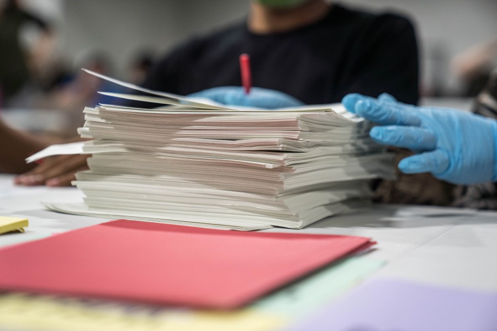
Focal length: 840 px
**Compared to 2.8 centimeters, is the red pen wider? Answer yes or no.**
No.

